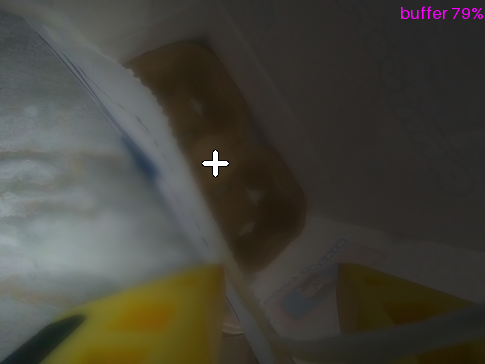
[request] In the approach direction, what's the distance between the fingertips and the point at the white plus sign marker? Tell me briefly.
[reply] About 20.3 cm along the axis.
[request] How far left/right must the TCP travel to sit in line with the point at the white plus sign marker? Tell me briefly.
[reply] Roughly 5.8 cm left.
